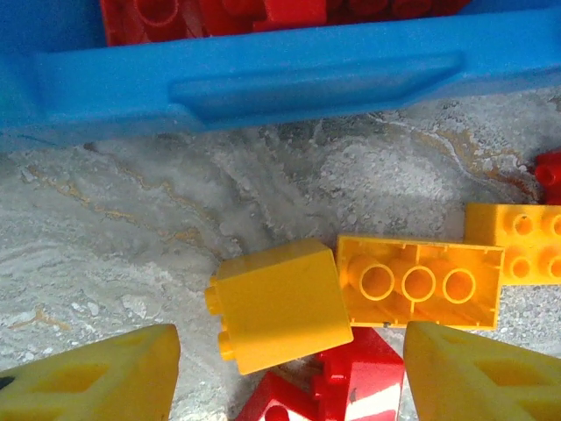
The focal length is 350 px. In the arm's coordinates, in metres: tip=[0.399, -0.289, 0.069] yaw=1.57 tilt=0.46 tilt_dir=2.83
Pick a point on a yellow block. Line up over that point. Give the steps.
Yellow block: pixel (276, 303)
Where the gripper would land: (282, 321)
Offset right in the image ≈ -0.002 m
Offset up in the image ≈ 0.006 m
Image right, in the arm's axes = (cos(yaw), sin(yaw)) = (cos(1.57), sin(1.57)) = (0.001, 1.000)
Image up, in the arm's axes = (-sin(yaw), cos(yaw)) = (-1.000, 0.001)
Move = offset right × image right + offset up × image up = -0.002 × (0.001, 1.000) + 0.006 × (-1.000, 0.001) = (-0.006, -0.002) m
Target = tip + move = (0.399, -0.289) + (-0.006, -0.002) = (0.393, -0.291) m
Length of the move = √((-0.006)² + (-0.002)²) = 0.006 m
Already lined up (within 0.02 m)? 0.006 < 0.02, so yes
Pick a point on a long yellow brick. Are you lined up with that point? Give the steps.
Long yellow brick: pixel (419, 282)
Where the gripper would land: (282, 321)
Offset right in the image ≈ 0.053 m
Offset up in the image ≈ 0.008 m
Image right, in the arm's axes = (cos(yaw), sin(yaw)) = (cos(1.57), sin(1.57)) = (0.001, 1.000)
Image up, in the arm's axes = (-sin(yaw), cos(yaw)) = (-1.000, 0.001)
Move = offset right × image right + offset up × image up = 0.053 × (0.001, 1.000) + 0.008 × (-1.000, 0.001) = (-0.008, 0.053) m
Target = tip + move = (0.399, -0.289) + (-0.008, 0.053) = (0.391, -0.236) m
Length of the move = √((-0.008)² + 0.053²) = 0.054 m
Lined up (within 0.02 m)? 0.054 ≥ 0.02, so no
